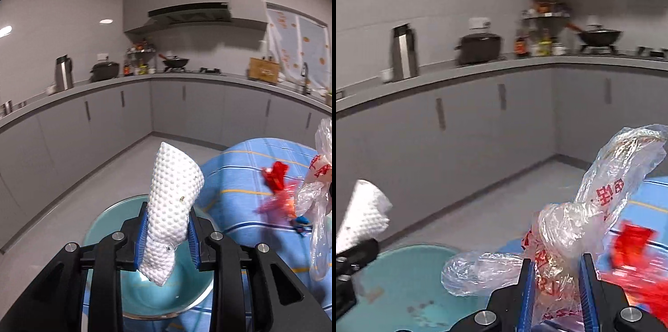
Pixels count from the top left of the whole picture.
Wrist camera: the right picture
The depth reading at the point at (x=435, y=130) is 1.33 m.
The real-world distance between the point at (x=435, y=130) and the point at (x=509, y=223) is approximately 0.60 m.
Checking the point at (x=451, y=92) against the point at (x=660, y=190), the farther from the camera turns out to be the point at (x=451, y=92).
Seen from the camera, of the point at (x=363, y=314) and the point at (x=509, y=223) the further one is the point at (x=509, y=223).
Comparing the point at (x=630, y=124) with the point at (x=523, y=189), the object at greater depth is the point at (x=523, y=189).
